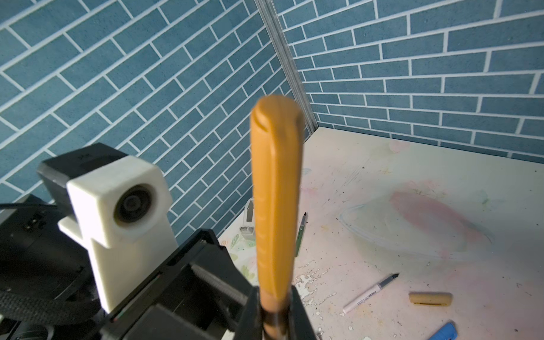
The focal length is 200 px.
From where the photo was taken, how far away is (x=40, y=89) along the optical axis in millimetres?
410

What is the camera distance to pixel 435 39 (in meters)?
0.400

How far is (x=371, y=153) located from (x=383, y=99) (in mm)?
142

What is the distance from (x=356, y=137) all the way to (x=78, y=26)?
0.745 metres

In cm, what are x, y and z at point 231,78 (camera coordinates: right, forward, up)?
(-12.4, 63.1, 25.9)

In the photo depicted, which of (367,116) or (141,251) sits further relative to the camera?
(367,116)

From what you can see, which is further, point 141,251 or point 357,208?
point 357,208

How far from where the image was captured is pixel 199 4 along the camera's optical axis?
1.763 ft

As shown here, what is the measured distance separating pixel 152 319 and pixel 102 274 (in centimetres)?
3.4

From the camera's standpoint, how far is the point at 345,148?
2.213 ft

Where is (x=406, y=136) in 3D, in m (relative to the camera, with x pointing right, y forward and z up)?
(0.387, 0.585, 0.090)

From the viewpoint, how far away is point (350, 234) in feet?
1.552

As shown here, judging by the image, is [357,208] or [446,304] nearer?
[446,304]

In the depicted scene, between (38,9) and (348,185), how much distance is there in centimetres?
74.4

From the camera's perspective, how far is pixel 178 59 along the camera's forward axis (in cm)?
53.7

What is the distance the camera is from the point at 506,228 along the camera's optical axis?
35.1cm

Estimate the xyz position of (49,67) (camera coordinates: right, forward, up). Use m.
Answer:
(-0.442, 0.410, 0.189)

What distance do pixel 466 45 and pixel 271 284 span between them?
1.723 feet

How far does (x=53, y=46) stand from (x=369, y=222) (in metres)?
0.745

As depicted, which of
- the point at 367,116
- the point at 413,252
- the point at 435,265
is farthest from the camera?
the point at 367,116

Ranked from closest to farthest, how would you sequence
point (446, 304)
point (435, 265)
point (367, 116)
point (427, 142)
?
1. point (446, 304)
2. point (435, 265)
3. point (427, 142)
4. point (367, 116)

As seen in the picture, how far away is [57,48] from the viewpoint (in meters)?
0.411

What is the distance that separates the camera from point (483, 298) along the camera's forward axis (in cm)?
30.6
